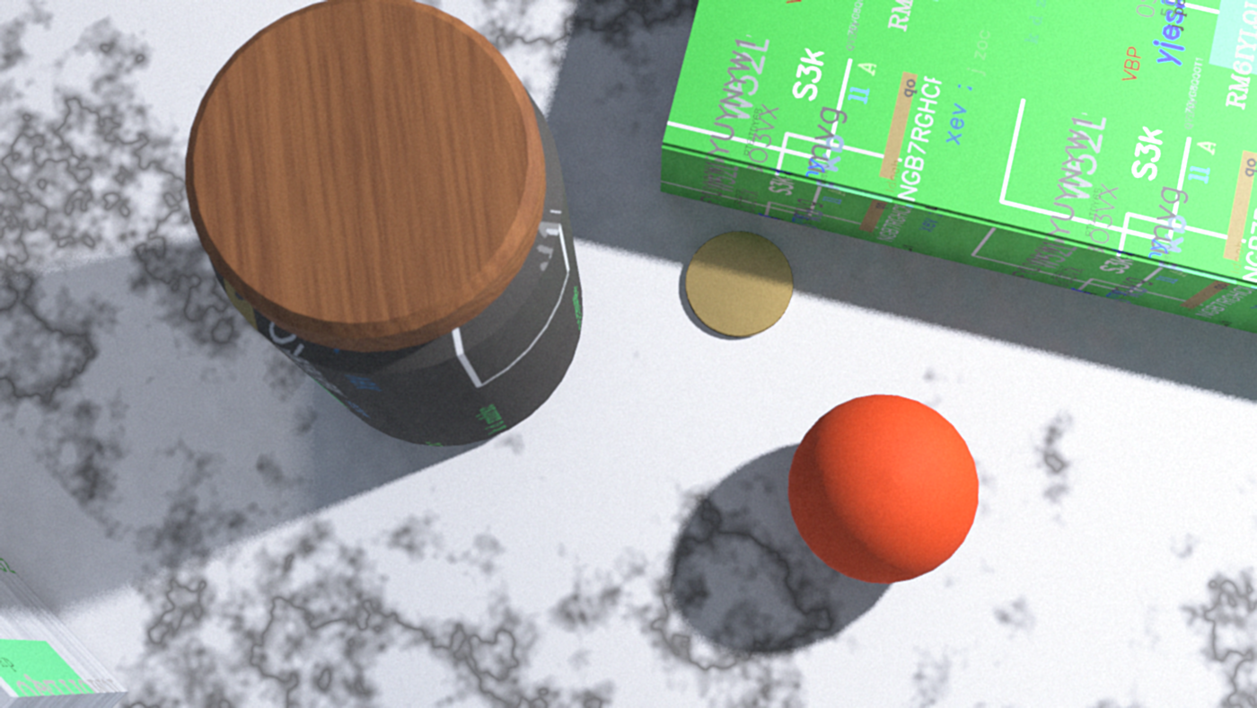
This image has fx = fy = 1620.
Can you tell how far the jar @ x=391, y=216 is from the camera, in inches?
10.0 inches.
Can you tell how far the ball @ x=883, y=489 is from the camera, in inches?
12.6 inches.
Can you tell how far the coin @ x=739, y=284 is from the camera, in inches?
14.5 inches.
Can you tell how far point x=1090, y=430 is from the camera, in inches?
14.3 inches.
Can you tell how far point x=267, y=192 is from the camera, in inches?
10.0 inches.
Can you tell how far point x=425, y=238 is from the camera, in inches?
10.0 inches.
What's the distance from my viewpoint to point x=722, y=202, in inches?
14.6 inches.
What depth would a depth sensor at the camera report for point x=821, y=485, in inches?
12.9 inches.
